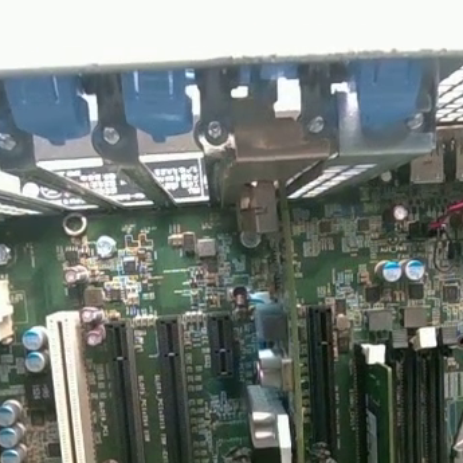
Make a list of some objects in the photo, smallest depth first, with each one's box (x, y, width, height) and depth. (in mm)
- blue plastic clip: [4, 76, 86, 69]; 92 mm
- blue plastic clip: [122, 70, 71, 72]; 94 mm
- blue plastic clip: [349, 59, 75, 74]; 95 mm
- blue silver capacitor: [21, 326, 27, 26]; 209 mm
- blue silver capacitor: [24, 352, 24, 21]; 209 mm
- blue silver capacitor: [400, 259, 25, 23]; 213 mm
- blue silver capacitor: [374, 260, 29, 23]; 213 mm
- black PCIe slot: [207, 313, 29, 64]; 215 mm
- black PCIe slot: [306, 306, 31, 144]; 220 mm

